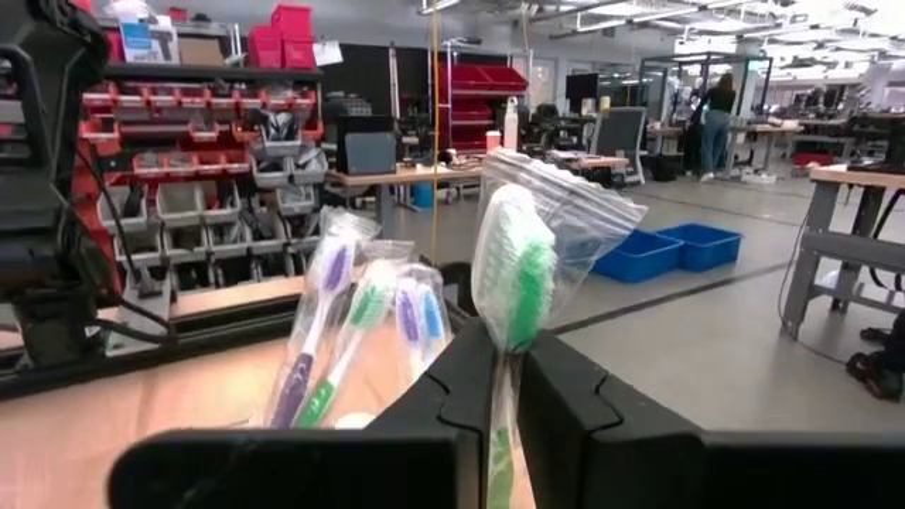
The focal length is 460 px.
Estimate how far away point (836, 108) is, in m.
4.935
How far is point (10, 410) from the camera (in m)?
0.382
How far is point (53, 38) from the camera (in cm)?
43.3
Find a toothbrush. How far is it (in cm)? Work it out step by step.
Location: (331, 263)
Opposite edges: (293, 418), (340, 239)
Size in pixels = sqrt((340 - 293)^2 + (418 - 239)^2) = 185 px
Physical size: about 9.5 cm
Distance = focal length * physical size / size in pixels = 460 * 9.5 / 185 = 23.6 cm
